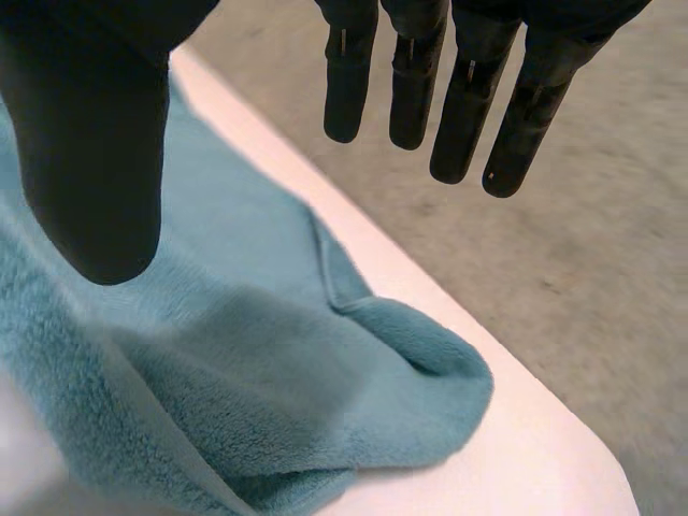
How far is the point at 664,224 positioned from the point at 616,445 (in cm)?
31.2

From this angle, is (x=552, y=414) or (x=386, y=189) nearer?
(x=552, y=414)

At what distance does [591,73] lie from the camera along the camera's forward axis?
20.98 inches

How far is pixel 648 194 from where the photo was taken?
1.733 ft

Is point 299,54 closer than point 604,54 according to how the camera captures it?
No

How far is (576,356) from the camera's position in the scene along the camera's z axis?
0.59m

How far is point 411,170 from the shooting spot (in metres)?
0.64

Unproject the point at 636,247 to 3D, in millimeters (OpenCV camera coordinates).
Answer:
(383, -9, 542)

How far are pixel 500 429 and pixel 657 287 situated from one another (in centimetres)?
29.4

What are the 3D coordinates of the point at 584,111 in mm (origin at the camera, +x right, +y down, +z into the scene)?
(315, -185, 542)

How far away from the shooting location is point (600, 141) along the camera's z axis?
1.772ft

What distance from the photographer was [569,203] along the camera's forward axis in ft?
1.86

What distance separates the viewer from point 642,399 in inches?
22.30

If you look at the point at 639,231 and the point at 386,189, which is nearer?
the point at 639,231

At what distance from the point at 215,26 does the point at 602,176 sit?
0.67 metres

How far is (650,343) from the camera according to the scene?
55.2 centimetres

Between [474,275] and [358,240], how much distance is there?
0.18 meters

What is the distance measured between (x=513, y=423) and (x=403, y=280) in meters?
0.22

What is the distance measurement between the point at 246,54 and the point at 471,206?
46.0 cm

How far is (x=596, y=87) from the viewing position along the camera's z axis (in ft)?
1.75

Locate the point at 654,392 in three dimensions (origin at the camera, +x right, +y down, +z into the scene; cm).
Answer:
(41.9, 18.5, 55.9)
